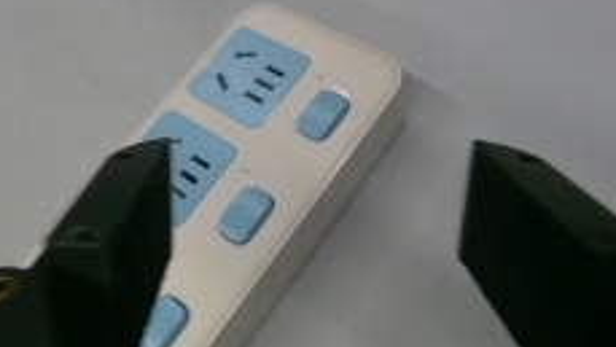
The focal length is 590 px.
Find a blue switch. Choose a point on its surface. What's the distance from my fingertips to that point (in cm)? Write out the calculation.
Where the fingertips would meet: at (306, 171), depth ≈ 11.2 cm
Blue switch: at (251, 208), depth ≈ 18.5 cm
Forward = object depth − fingertip depth = 18.5 − 11.2 = 7.3 cm
Right of the fingertips ≈ -1.1 cm
Down from the fingertips ≈ 1.6 cm
Straight-line distance = √(forward² + right² + down²) = √(7.3² + (-1.1)² + 1.6²) = 7.6 cm
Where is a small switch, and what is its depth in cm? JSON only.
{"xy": [326, 111], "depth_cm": 19.5}
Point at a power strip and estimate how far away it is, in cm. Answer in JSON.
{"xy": [278, 117], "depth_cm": 19.8}
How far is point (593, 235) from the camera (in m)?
0.071
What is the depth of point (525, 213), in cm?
8.2
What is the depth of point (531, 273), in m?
0.081
